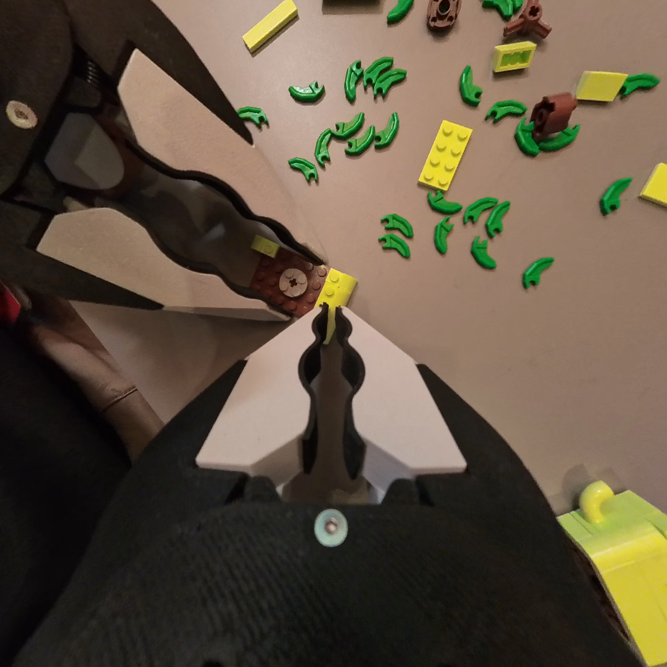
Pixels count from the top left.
I want the one farther from the camera, the point at (x=28, y=345) or the point at (x=500, y=100). the point at (x=28, y=345)
Distance of the point at (x=135, y=141) from the lens (millimeters)? 93 mm
Distance of the point at (x=600, y=559) from the lens (millimeters)? 131 mm
what depth is the point at (x=301, y=59) at
Report lengths in millimeters. 155 mm
Depth estimate for the point at (x=224, y=190), please. Report lengths in millimeters. 116 mm
Is the camera more than 400 mm away from the point at (x=560, y=455)? no
What's the straight distance from the point at (x=560, y=455) over to the point at (x=224, y=190) (millimeters)? 215 mm
The point at (x=28, y=345) is how far from the point at (x=301, y=59) (millimeters)? 260 mm
